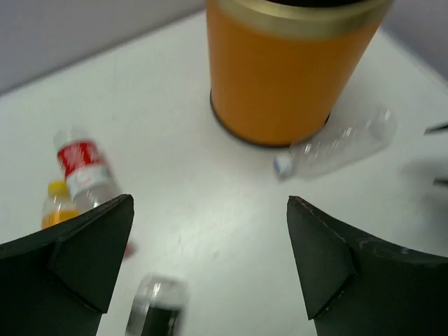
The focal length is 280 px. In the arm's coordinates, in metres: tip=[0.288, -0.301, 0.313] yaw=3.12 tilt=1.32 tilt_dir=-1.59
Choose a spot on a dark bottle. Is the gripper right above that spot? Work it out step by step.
Dark bottle: at (157, 308)
Where the gripper would land: (214, 263)
Gap right in the image ≈ -0.071 m
Gap up in the image ≈ -0.062 m
Image right, in the arm's axes = (cos(yaw), sin(yaw)) = (cos(3.12), sin(3.12)) = (-1.000, 0.022)
Image up, in the arm's axes = (-sin(yaw), cos(yaw)) = (-0.022, -1.000)
Move = gap right × image right + gap up × image up = -0.071 × (-1.000, 0.022) + (-0.062) × (-0.022, -1.000) = (0.072, 0.060) m
Target = tip + move = (0.288, -0.301) + (0.072, 0.060) = (0.360, -0.241) m
Length of the move = √(0.072² + 0.060²) = 0.094 m
Lined up (within 0.02 m)? 0.094 ≥ 0.02, so no
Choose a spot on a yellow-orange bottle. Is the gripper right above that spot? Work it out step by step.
Yellow-orange bottle: at (56, 206)
Where the gripper would land: (214, 263)
Gap right in the image ≈ -0.245 m
Gap up in the image ≈ 0.077 m
Image right, in the arm's axes = (cos(yaw), sin(yaw)) = (cos(3.12), sin(3.12)) = (-1.000, 0.022)
Image up, in the arm's axes = (-sin(yaw), cos(yaw)) = (-0.022, -1.000)
Move = gap right × image right + gap up × image up = -0.245 × (-1.000, 0.022) + 0.077 × (-0.022, -1.000) = (0.243, -0.082) m
Target = tip + move = (0.288, -0.301) + (0.243, -0.082) = (0.531, -0.383) m
Length of the move = √(0.243² + (-0.082)²) = 0.256 m
Lined up (within 0.02 m)? 0.256 ≥ 0.02, so no
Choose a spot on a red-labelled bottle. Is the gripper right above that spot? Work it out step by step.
Red-labelled bottle: at (84, 168)
Where the gripper would land: (214, 263)
Gap right in the image ≈ -0.203 m
Gap up in the image ≈ 0.132 m
Image right, in the arm's axes = (cos(yaw), sin(yaw)) = (cos(3.12), sin(3.12)) = (-1.000, 0.022)
Image up, in the arm's axes = (-sin(yaw), cos(yaw)) = (-0.022, -1.000)
Move = gap right × image right + gap up × image up = -0.203 × (-1.000, 0.022) + 0.132 × (-0.022, -1.000) = (0.200, -0.136) m
Target = tip + move = (0.288, -0.301) + (0.200, -0.136) = (0.488, -0.437) m
Length of the move = √(0.200² + (-0.136)²) = 0.242 m
Lined up (within 0.02 m)? 0.242 ≥ 0.02, so no
